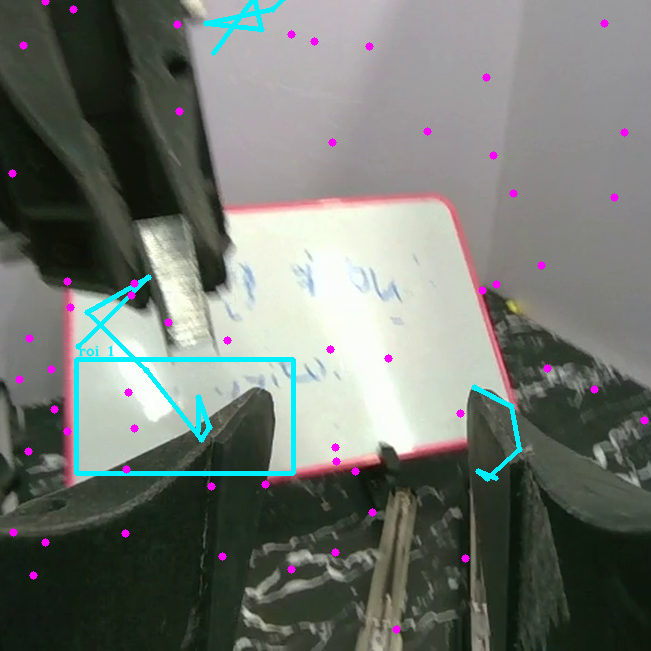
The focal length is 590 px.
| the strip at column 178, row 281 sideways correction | left: 5.0 cm |
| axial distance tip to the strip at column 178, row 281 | 2.8 cm |
